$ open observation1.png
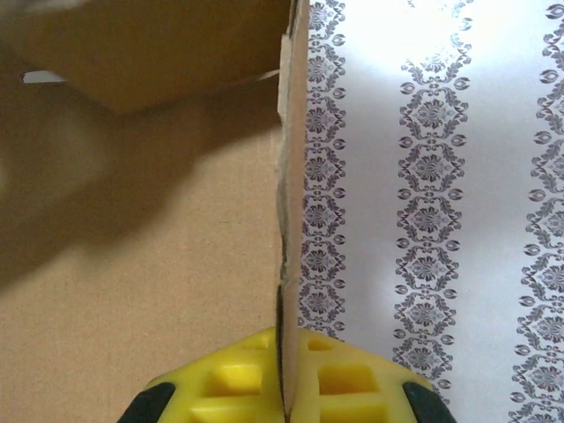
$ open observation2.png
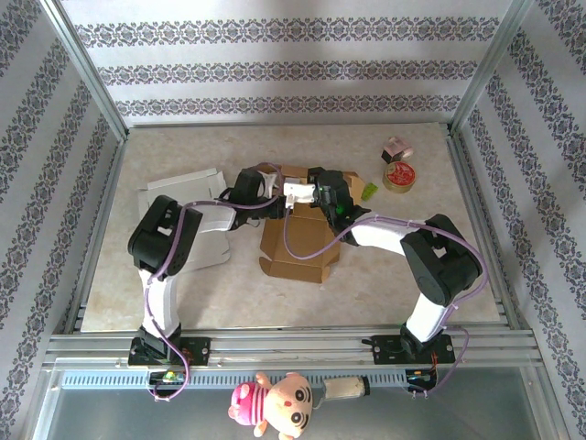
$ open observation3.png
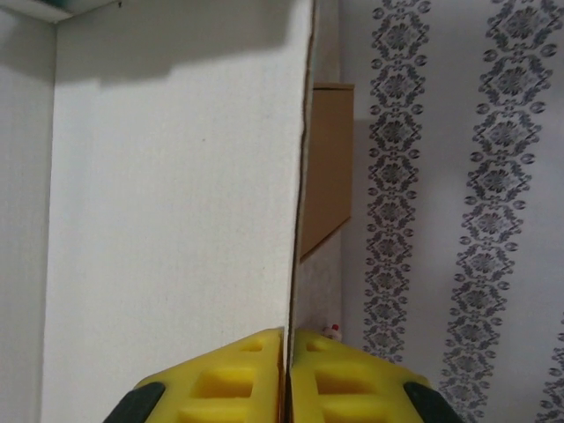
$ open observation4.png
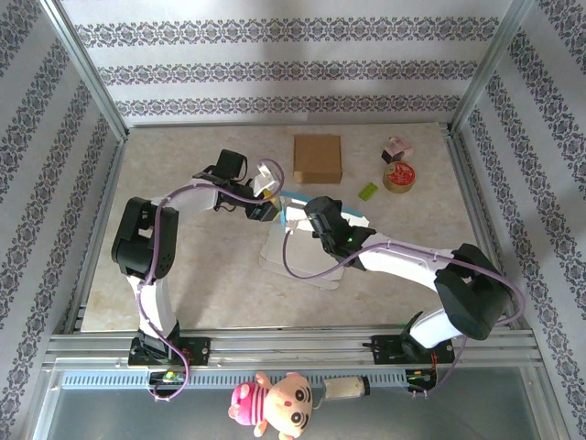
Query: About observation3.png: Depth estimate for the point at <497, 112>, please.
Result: 41.8 centimeters.
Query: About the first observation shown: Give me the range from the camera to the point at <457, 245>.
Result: 39.9 centimeters.
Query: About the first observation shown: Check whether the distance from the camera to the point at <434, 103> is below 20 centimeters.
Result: Nope.
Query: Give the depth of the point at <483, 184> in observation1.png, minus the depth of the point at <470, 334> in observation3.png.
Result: -14.6 centimeters.
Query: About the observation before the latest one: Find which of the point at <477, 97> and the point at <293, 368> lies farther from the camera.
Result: The point at <477, 97>.
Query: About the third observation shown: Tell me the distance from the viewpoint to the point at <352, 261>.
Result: 58.1 centimeters.
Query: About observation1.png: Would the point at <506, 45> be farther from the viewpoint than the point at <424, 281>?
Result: Nope.
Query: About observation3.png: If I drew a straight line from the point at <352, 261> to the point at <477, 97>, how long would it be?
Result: 29.9 centimeters.
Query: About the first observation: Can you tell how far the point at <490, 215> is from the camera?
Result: 38.3 centimeters.
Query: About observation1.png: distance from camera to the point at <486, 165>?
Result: 37.6 centimeters.
